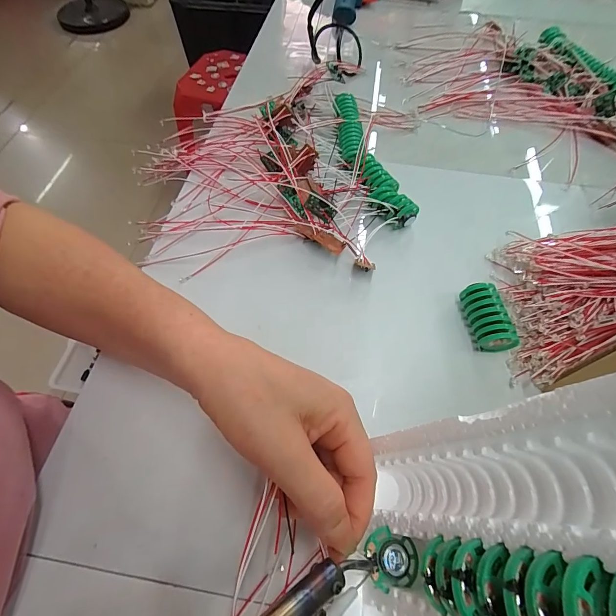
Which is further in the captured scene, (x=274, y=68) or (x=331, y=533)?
(x=274, y=68)

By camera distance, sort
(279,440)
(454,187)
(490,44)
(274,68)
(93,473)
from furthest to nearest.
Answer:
1. (274,68)
2. (490,44)
3. (454,187)
4. (93,473)
5. (279,440)

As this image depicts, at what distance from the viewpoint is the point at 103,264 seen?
0.715 ft

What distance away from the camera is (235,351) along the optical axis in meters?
0.184

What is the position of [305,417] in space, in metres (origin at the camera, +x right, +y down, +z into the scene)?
(-0.001, 0.057, 0.180)

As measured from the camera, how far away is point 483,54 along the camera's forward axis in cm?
47.1

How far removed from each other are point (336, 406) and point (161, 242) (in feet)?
0.784

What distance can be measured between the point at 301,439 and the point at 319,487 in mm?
23

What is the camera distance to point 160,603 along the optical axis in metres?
0.199

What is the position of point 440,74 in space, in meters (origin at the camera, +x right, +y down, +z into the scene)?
(0.177, -0.312, 0.466)

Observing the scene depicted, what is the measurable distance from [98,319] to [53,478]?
0.113 metres

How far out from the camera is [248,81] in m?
0.758

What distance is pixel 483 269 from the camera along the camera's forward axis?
1.047ft

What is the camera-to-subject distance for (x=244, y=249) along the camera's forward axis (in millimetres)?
325

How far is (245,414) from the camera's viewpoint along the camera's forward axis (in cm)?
16.7

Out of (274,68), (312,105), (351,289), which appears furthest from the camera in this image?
(274,68)

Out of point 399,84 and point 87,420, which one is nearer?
point 87,420

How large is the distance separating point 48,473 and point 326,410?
19.4cm

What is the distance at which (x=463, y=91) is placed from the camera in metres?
0.448

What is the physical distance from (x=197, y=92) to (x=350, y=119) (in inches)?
33.84

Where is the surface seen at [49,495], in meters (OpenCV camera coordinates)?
(-0.166, 0.121, 0.225)

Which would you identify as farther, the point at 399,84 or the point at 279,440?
the point at 399,84

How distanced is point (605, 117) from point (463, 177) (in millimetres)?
193
